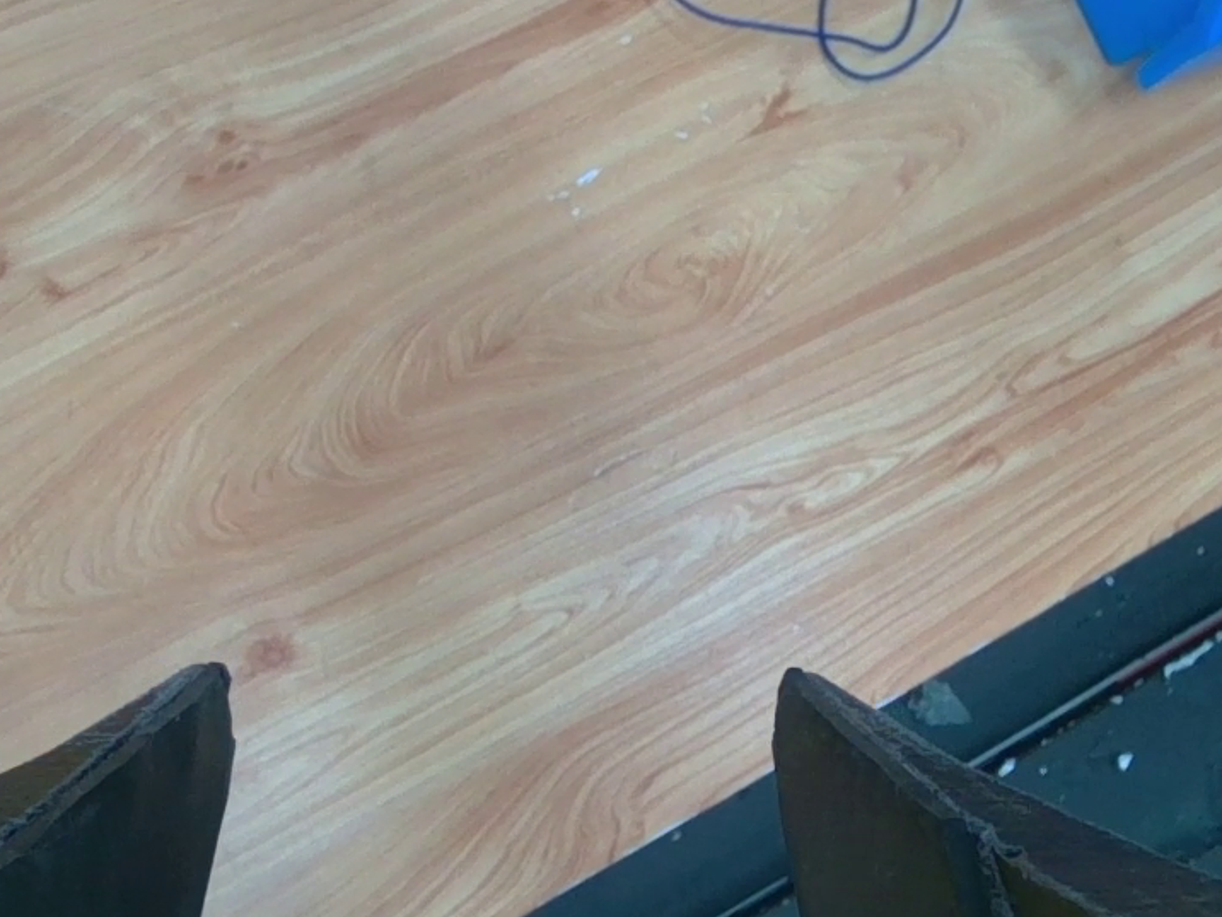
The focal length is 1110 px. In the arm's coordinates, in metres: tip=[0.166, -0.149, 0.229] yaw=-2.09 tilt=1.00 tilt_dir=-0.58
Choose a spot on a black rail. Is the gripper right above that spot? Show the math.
Black rail: pixel (1197, 600)
Spot straight below the gripper: (448, 693)
Offset right in the picture ≈ 0.275 m
Offset up in the picture ≈ 0.035 m
Picture right, in the arm's axes = (cos(yaw), sin(yaw)) = (cos(-2.09), sin(-2.09)) = (-0.496, -0.868)
Picture up, in the arm's axes = (-sin(yaw), cos(yaw)) = (0.868, -0.496)
Move = offset right · picture right + offset up · picture up = 0.275 · (-0.496, -0.868) + 0.035 · (0.868, -0.496) = (-0.106, -0.256) m
New position = tip + move = (0.166, -0.149) + (-0.106, -0.256) = (0.060, -0.405) m
Distance to move = √((-0.106)² + (-0.256)²) = 0.277 m
Lined up (within 0.02 m)? 0.277 ≥ 0.02, so no
